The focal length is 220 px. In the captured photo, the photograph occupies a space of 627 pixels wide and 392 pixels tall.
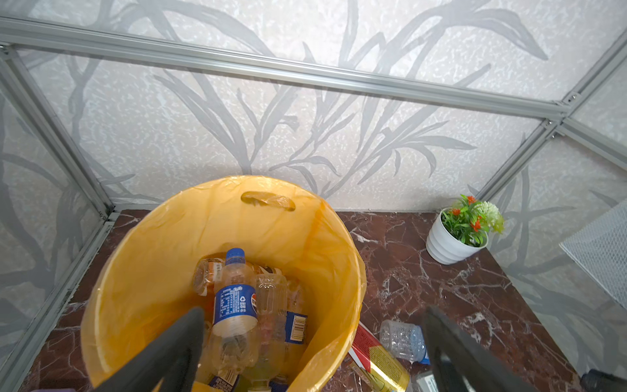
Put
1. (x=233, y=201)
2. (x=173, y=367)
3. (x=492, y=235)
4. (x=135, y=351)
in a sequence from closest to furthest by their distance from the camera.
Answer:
1. (x=173, y=367)
2. (x=135, y=351)
3. (x=233, y=201)
4. (x=492, y=235)

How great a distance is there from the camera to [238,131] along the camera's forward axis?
0.534 m

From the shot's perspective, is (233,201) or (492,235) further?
(492,235)

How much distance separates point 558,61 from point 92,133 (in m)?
1.076

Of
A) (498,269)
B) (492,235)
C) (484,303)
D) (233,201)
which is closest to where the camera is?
(233,201)

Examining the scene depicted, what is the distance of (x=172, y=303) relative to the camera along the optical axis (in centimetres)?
32.5

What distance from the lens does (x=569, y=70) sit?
0.526 metres

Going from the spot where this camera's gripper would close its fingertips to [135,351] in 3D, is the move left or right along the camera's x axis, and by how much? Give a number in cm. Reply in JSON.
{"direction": "left", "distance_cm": 16.2}

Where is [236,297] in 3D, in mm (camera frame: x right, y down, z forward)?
(-102, 129, 296)

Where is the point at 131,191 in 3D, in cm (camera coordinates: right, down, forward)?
(-50.2, -1.0, 60.8)

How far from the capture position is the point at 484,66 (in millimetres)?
499

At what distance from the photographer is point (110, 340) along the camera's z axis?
18.3 centimetres

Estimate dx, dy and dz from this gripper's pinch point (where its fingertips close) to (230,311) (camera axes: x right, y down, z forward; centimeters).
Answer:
(-10.6, 9.0, 19.0)

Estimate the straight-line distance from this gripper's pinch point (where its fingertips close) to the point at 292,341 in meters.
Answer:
0.311

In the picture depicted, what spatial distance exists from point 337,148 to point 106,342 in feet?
1.761

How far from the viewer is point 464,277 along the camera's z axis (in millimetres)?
634

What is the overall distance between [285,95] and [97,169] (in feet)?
1.663

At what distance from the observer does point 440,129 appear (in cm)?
60.2

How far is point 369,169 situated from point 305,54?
34.7 cm

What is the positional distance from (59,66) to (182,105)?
7.88 inches

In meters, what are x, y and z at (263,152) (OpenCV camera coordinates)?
(-0.130, -0.106, 0.581)

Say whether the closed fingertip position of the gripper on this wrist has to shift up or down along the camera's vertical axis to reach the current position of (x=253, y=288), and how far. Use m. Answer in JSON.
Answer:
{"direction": "down", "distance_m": 0.078}

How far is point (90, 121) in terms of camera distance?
0.471 meters

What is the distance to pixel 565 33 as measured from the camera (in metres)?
0.470

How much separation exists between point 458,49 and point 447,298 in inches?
22.10
